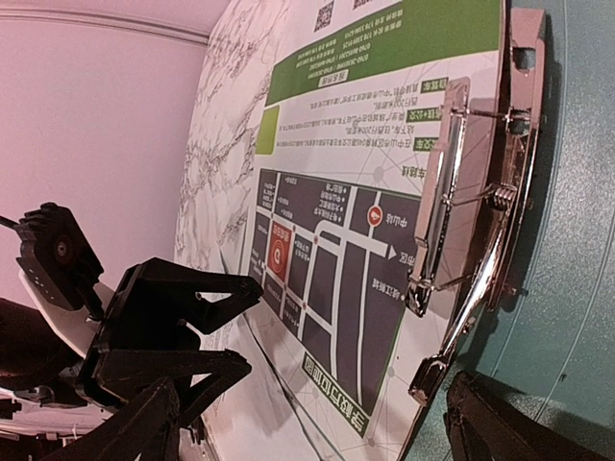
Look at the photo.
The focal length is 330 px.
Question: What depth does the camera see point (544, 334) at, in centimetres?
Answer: about 7.3 centimetres

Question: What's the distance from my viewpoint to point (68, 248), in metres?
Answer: about 0.140 metres

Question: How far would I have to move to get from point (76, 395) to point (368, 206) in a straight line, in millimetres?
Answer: about 289 millimetres

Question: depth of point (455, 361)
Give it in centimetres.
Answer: about 9.8 centimetres

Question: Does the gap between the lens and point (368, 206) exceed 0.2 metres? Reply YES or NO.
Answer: NO

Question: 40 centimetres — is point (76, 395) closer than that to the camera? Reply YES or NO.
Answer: YES

